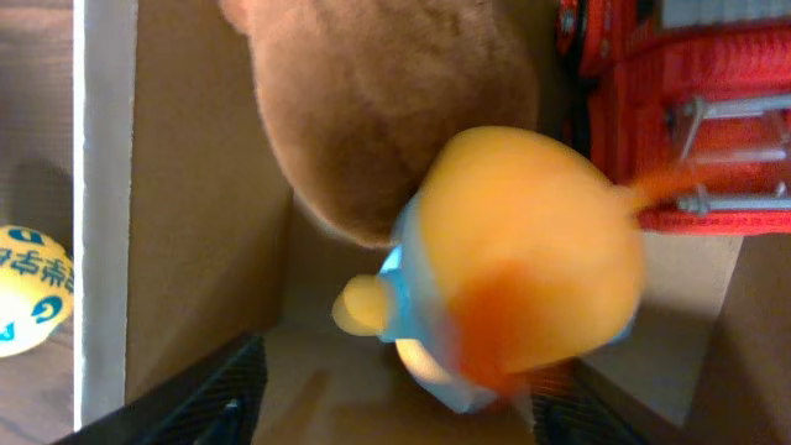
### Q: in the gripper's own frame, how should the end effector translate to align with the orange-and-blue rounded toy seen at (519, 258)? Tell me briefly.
Jog 2.3 centimeters to the right and 3.5 centimeters up.

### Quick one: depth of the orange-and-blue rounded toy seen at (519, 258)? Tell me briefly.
Roughly 7.3 centimeters from the viewpoint.

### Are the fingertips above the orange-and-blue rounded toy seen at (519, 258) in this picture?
No.

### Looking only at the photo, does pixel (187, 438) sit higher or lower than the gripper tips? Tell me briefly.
In the photo, pixel (187, 438) appears lower than the gripper tips.

